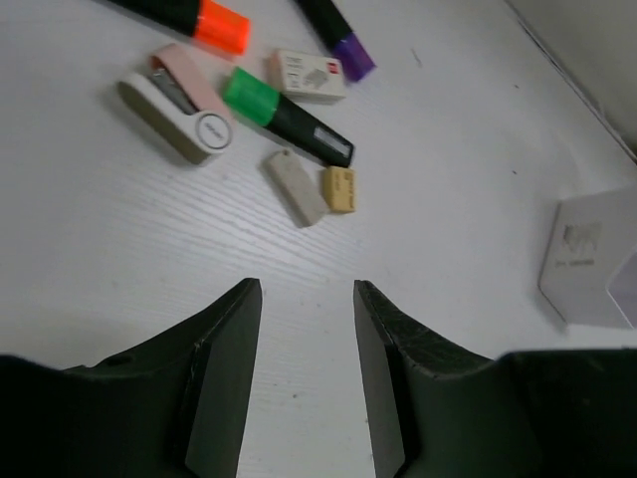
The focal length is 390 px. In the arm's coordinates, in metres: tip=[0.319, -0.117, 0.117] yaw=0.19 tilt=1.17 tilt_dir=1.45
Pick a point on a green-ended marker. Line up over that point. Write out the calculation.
Green-ended marker: at (284, 107)
Going straight down, the gripper lands at: (209, 297)
Error right in the picture: about 0.036 m
Error up in the picture: about 0.125 m
Picture right, in the arm's axes = (cos(yaw), sin(yaw)) = (cos(0.19), sin(0.19)) = (0.982, 0.189)
Picture up, in the arm's axes = (-sin(yaw), cos(yaw)) = (-0.189, 0.982)
Move = error right * picture right + error up * picture up = 0.036 * (0.982, 0.189) + 0.125 * (-0.189, 0.982) = (0.012, 0.130) m
Target = tip + move = (0.319, -0.117) + (0.012, 0.130) = (0.331, 0.013) m
Length of the move = sqrt(0.012^2 + 0.130^2) = 0.131 m
Already lined up (within 0.02 m)? 0.131 >= 0.02, so no
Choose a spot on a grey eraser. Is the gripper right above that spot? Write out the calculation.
Grey eraser: at (296, 185)
Going straight down, the gripper lands at: (209, 297)
Error right in the picture: about 0.051 m
Error up in the picture: about 0.076 m
Picture right, in the arm's axes = (cos(yaw), sin(yaw)) = (cos(0.19), sin(0.19)) = (0.982, 0.189)
Picture up, in the arm's axes = (-sin(yaw), cos(yaw)) = (-0.189, 0.982)
Move = error right * picture right + error up * picture up = 0.051 * (0.982, 0.189) + 0.076 * (-0.189, 0.982) = (0.036, 0.084) m
Target = tip + move = (0.319, -0.117) + (0.036, 0.084) = (0.355, -0.033) m
Length of the move = sqrt(0.036^2 + 0.084^2) = 0.091 m
Lined up (within 0.02 m)? 0.091 >= 0.02, so no
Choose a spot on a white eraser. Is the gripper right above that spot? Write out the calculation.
White eraser: at (310, 76)
Going straight down, the gripper lands at: (209, 297)
Error right in the picture: about 0.056 m
Error up in the picture: about 0.155 m
Picture right, in the arm's axes = (cos(yaw), sin(yaw)) = (cos(0.19), sin(0.19)) = (0.982, 0.189)
Picture up, in the arm's axes = (-sin(yaw), cos(yaw)) = (-0.189, 0.982)
Move = error right * picture right + error up * picture up = 0.056 * (0.982, 0.189) + 0.155 * (-0.189, 0.982) = (0.026, 0.163) m
Target = tip + move = (0.319, -0.117) + (0.026, 0.163) = (0.345, 0.046) m
Length of the move = sqrt(0.026^2 + 0.163^2) = 0.165 m
Lined up (within 0.02 m)? 0.165 >= 0.02, so no
